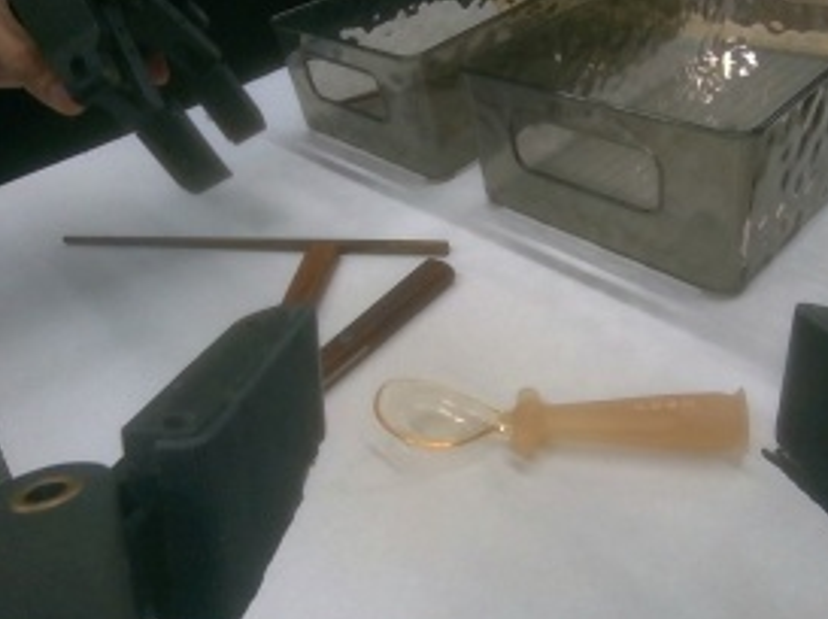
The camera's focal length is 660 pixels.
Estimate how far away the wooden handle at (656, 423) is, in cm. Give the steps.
Real size ≈ 8.0 cm
Edges: (511, 423), (747, 423)
Size in pixels = 747 − 511 = 236 px
Depth = focal length × real size / size in pixels = 660 × 8.0 / 236 = 22.4 cm
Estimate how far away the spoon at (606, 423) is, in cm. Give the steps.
Real size ≈ 13.6 cm
Edges: (376, 415), (746, 429)
Size in pixels = √((746 − 376)² + (429 − 415)²) = 370 px
Depth = focal length × real size / size in pixels = 660 × 13.6 / 370 = 24.3 cm
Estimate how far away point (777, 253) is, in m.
0.294
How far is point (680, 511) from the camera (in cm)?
21.0
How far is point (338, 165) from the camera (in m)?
0.424
